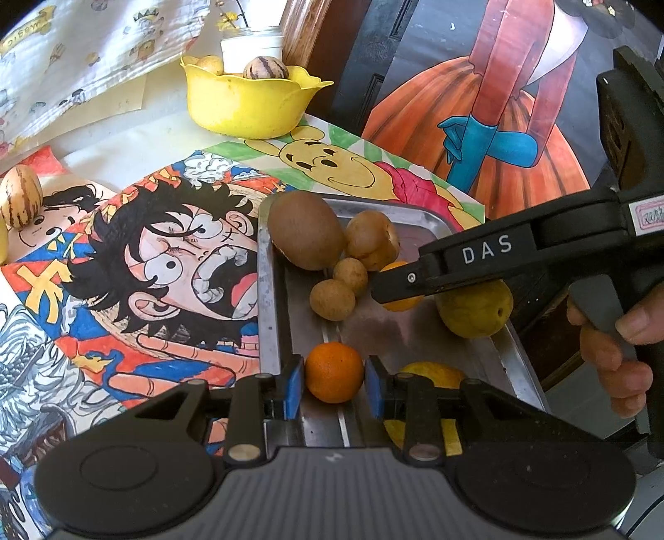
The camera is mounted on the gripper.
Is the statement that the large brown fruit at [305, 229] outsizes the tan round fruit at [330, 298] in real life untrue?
no
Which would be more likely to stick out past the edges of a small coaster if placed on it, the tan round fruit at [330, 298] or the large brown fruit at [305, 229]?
the large brown fruit
